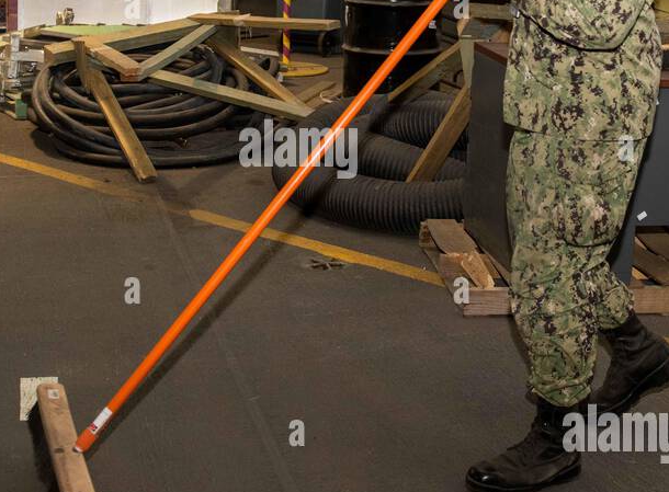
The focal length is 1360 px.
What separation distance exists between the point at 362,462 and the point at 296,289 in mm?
1873

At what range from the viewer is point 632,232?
18.9ft

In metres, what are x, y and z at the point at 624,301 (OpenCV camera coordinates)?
(0.94, 0.18, 4.48)

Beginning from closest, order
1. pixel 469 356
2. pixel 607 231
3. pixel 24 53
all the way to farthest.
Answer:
pixel 607 231 → pixel 469 356 → pixel 24 53

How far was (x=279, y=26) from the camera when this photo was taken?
1017 cm

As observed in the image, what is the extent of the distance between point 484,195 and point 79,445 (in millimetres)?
2859

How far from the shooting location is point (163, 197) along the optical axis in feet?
25.7

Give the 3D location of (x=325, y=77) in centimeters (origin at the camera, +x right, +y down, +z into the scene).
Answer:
(-8, -150, 1209)

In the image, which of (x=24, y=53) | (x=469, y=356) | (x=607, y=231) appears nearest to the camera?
(x=607, y=231)

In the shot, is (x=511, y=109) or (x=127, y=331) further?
(x=127, y=331)

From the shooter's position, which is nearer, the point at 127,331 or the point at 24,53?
the point at 127,331

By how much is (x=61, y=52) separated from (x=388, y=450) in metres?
5.23

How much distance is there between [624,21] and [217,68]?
5.83m

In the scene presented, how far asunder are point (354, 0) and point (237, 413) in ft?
19.0

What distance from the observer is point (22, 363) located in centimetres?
530

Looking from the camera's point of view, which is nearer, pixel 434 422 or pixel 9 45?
pixel 434 422

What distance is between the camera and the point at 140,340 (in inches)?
219

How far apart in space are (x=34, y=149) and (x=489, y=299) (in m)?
4.02

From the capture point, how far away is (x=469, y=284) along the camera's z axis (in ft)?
19.9

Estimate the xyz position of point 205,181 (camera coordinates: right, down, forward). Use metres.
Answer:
(-0.78, -0.39, 8.25)

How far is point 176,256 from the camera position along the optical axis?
6733 millimetres

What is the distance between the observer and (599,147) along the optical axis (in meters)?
4.07

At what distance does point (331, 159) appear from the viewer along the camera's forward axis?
25.2 ft
